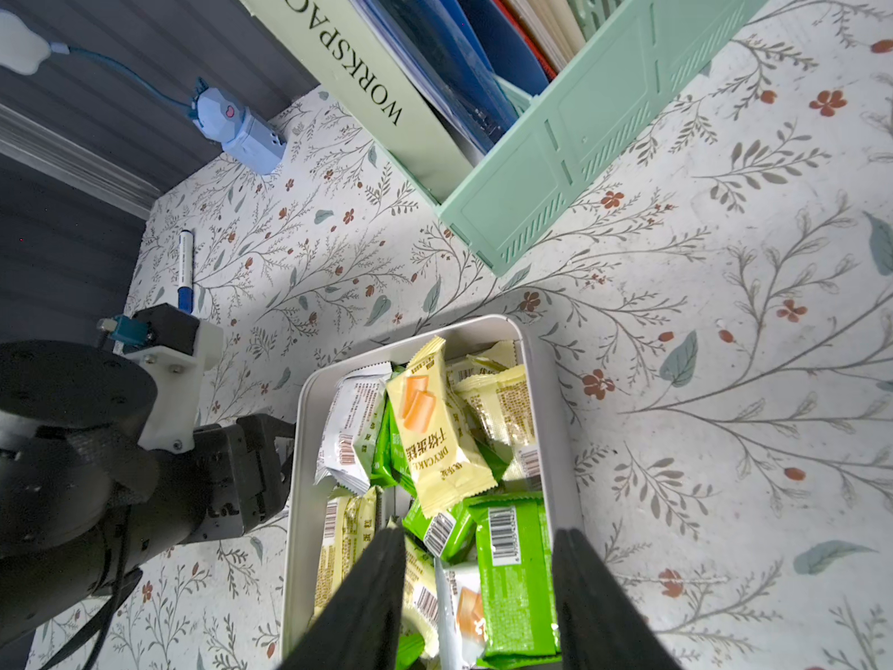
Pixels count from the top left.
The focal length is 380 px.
How far should the hand move laterally to line up with the boxed cookies at (434, 433) (cm)? Number only. Use signs: + is right.
-2.8
fingertips to the boxed cookies at (434, 433), forward component along the gripper's pointing direction only (cm)? Number only.
10.8
